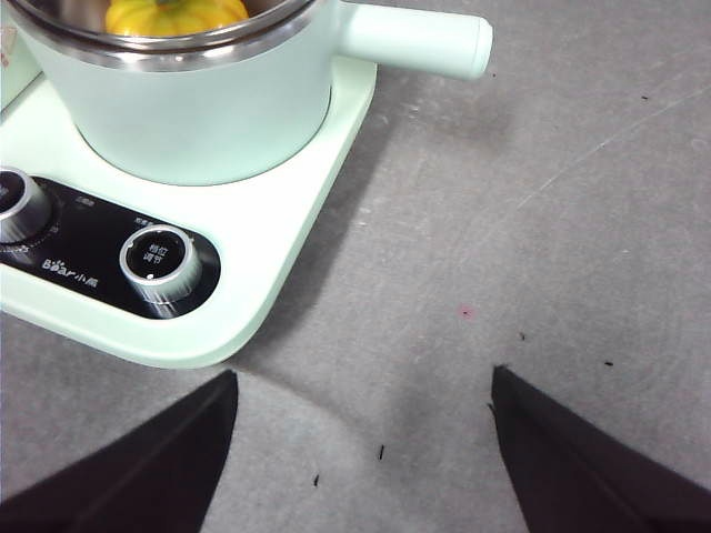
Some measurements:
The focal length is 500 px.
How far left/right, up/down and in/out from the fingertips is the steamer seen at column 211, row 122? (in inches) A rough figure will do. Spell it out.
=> Left: three inches, then up: two inches, then forward: six inches.
